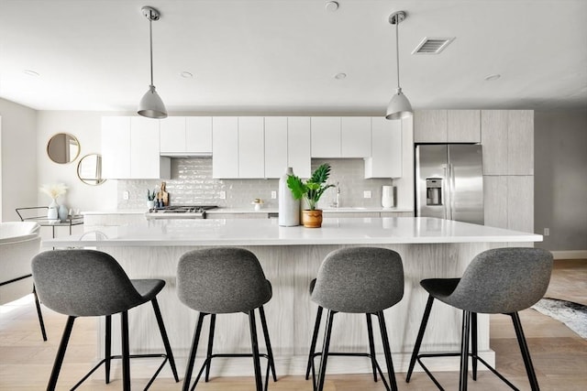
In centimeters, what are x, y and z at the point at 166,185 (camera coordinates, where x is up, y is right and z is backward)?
(15, -193, -454)

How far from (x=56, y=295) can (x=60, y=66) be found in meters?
2.71

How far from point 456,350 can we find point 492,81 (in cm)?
303

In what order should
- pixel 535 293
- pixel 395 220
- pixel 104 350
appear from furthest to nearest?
pixel 395 220, pixel 104 350, pixel 535 293

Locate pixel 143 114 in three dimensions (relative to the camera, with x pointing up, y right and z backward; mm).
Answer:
(615, -1143, -2277)

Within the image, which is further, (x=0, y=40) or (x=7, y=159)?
(x=7, y=159)

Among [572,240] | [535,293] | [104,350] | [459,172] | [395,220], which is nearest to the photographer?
[535,293]

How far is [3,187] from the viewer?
3.96 meters

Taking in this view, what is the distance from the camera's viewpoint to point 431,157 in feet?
12.8

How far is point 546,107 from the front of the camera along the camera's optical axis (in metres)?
4.52

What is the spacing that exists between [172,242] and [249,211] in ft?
8.46

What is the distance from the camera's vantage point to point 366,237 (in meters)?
1.51

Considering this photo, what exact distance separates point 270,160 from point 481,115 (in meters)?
2.90

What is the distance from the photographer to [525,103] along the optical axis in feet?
14.1

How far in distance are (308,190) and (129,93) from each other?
3.08m

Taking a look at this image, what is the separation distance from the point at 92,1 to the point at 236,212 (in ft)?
8.46

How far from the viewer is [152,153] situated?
13.6 ft

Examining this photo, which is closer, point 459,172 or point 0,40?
point 0,40

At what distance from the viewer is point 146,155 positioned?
4137mm

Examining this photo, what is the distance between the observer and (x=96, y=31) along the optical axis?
7.62 ft

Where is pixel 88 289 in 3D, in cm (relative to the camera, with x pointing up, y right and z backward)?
(-41, -88, -129)

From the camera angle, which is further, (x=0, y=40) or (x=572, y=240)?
(x=572, y=240)

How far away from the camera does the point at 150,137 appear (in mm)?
4133
